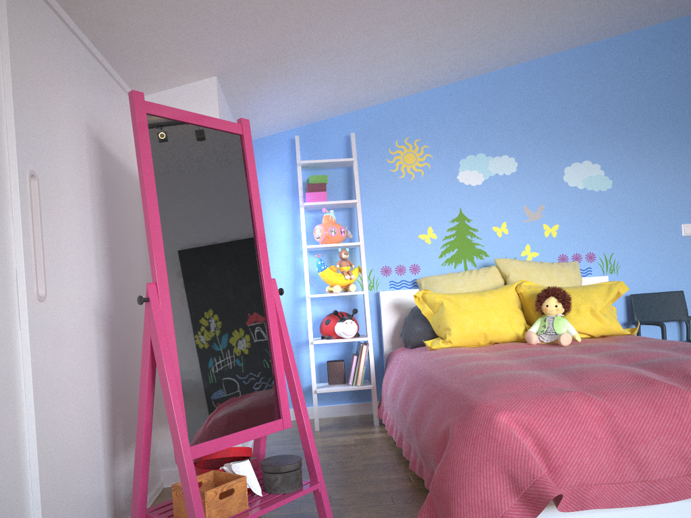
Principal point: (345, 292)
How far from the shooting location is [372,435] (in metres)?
3.38

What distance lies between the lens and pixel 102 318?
2.06 m

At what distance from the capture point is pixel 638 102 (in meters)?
4.11

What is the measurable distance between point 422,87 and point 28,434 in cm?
321

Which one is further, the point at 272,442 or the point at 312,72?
the point at 272,442

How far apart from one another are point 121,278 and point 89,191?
40cm

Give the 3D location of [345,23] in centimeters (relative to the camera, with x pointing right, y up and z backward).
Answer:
(0, 116, -259)

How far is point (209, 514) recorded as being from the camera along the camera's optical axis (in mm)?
1742

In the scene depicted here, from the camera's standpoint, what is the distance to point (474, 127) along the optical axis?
159 inches

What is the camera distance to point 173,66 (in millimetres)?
2490

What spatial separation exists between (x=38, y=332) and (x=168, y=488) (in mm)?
1347

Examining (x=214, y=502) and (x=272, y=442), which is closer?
(x=214, y=502)

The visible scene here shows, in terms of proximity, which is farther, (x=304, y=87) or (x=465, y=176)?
(x=465, y=176)

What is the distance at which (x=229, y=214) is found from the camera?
2.08 m

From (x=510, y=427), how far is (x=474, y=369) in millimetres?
633

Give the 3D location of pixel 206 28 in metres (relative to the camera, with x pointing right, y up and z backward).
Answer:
(-0.52, 0.99, -2.26)

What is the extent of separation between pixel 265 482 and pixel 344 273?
189 cm

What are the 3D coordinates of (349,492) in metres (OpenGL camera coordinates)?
(0.02, -0.82, -2.45)

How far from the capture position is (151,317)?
176 centimetres

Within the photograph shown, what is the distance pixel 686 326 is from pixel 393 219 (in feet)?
6.91

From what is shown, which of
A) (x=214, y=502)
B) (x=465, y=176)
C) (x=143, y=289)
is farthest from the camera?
(x=465, y=176)

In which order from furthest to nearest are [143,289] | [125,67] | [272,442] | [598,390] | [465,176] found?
[465,176] → [272,442] → [143,289] → [125,67] → [598,390]

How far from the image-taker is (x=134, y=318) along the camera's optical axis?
245 centimetres
